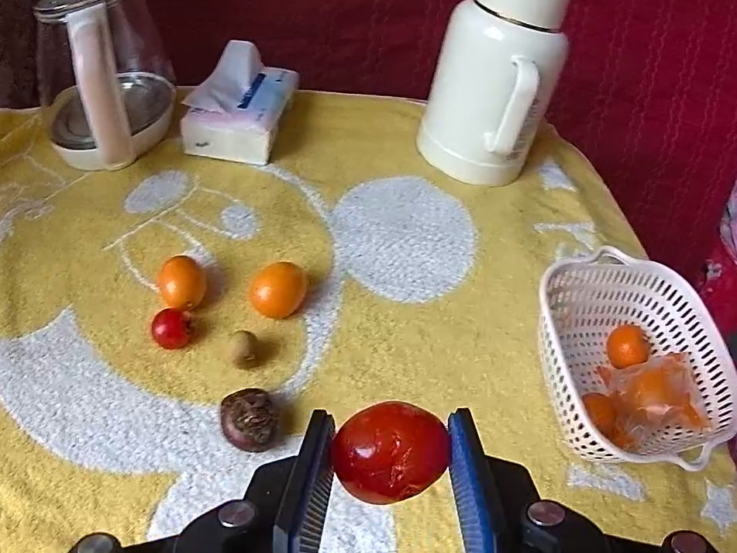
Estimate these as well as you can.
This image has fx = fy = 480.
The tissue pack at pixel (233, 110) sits 42cm from the camera.
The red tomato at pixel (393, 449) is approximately 3cm in width.
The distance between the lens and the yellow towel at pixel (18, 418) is 25cm.
